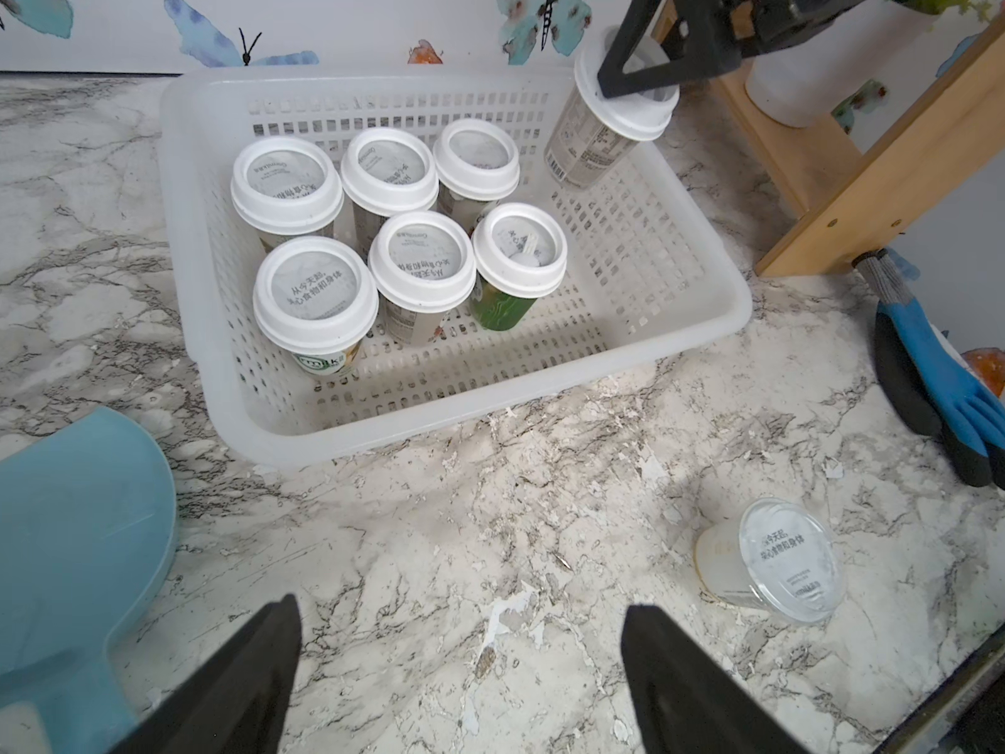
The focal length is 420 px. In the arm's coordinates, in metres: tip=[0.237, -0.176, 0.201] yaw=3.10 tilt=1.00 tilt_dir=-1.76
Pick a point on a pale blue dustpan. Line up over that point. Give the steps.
Pale blue dustpan: at (4, 582)
Spot straight below the gripper: (392, 633)
Error right in the picture ≈ -0.210 m
Error up in the picture ≈ 0.023 m
Picture right, in the arm's axes = (cos(yaw), sin(yaw)) = (cos(3.10), sin(3.10)) = (-0.999, 0.042)
Picture up, in the arm's axes = (-sin(yaw), cos(yaw)) = (-0.042, -0.999)
Move = error right × picture right + error up × picture up = -0.210 × (-0.999, 0.042) + 0.023 × (-0.042, -0.999) = (0.209, -0.032) m
Target = tip + move = (0.237, -0.176) + (0.209, -0.032) = (0.446, -0.208) m
Length of the move = √(0.209² + (-0.032)²) = 0.211 m
Lined up to begin with (within 0.02 m)? 0.211 ≥ 0.02, so no
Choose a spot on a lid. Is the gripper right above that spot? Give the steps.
Lid: at (313, 289)
Spot straight below the gripper: (392, 633)
Error right in the picture ≈ -0.065 m
Error up in the picture ≈ 0.162 m
Picture right, in the arm's axes = (cos(yaw), sin(yaw)) = (cos(3.10), sin(3.10)) = (-0.999, 0.042)
Picture up, in the arm's axes = (-sin(yaw), cos(yaw)) = (-0.042, -0.999)
Move = error right × picture right + error up × picture up = -0.065 × (-0.999, 0.042) + 0.162 × (-0.042, -0.999) = (0.058, -0.165) m
Target = tip + move = (0.237, -0.176) + (0.058, -0.165) = (0.295, -0.341) m
Length of the move = √(0.058² + (-0.165)²) = 0.175 m
Lined up (within 0.02 m)? 0.175 ≥ 0.02, so no
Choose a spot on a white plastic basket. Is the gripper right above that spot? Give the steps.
White plastic basket: at (652, 294)
Spot straight below the gripper: (392, 633)
Error right in the picture ≈ 0.181 m
Error up in the picture ≈ 0.216 m
Picture right, in the arm's axes = (cos(yaw), sin(yaw)) = (cos(3.10), sin(3.10)) = (-0.999, 0.042)
Picture up, in the arm's axes = (-sin(yaw), cos(yaw)) = (-0.042, -0.999)
Move = error right × picture right + error up × picture up = 0.181 × (-0.999, 0.042) + 0.216 × (-0.042, -0.999) = (-0.190, -0.208) m
Target = tip + move = (0.237, -0.176) + (-0.190, -0.208) = (0.047, -0.384) m
Length of the move = √((-0.190)² + (-0.208)²) = 0.282 m
Lined up (within 0.02 m)? 0.282 ≥ 0.02, so no
